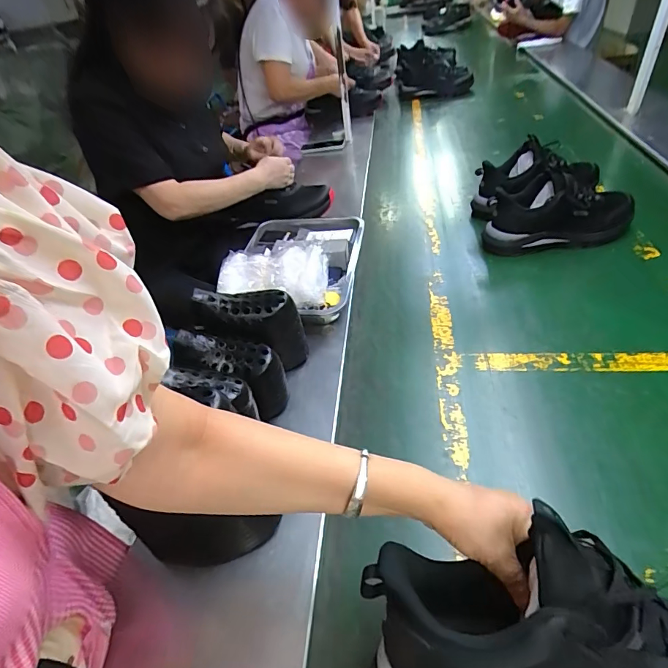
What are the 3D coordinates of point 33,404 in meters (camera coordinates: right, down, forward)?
(-0.148, 0.035, 0.203)

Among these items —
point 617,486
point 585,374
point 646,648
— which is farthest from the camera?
point 585,374

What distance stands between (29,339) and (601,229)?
0.974 metres

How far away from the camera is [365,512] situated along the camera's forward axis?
0.343m

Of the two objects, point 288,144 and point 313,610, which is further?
point 288,144

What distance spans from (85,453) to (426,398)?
503 mm

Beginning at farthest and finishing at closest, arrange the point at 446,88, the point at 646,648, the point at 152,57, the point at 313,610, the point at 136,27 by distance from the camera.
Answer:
the point at 446,88, the point at 152,57, the point at 136,27, the point at 313,610, the point at 646,648

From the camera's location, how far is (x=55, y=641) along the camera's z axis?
1.080 ft

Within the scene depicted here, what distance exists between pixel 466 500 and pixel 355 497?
8.9 cm

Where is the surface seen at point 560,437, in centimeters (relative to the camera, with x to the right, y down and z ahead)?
(31.1, 14.2, 56.4)

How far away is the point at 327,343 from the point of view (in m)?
0.755

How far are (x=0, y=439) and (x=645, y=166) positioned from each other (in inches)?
54.34

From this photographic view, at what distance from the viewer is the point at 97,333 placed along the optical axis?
0.222m

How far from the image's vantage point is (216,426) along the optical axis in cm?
32.0

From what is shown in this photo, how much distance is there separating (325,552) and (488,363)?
381mm

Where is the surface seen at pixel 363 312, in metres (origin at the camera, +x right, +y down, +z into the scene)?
(0.060, -0.044, 0.825)

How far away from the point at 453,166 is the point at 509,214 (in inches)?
25.83

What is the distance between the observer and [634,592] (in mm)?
252

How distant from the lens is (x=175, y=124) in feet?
3.201

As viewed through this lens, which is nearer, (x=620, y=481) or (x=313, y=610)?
(x=313, y=610)

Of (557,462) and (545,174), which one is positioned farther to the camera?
(545,174)

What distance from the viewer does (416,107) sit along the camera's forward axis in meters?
1.548

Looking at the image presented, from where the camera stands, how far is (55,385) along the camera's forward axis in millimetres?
191
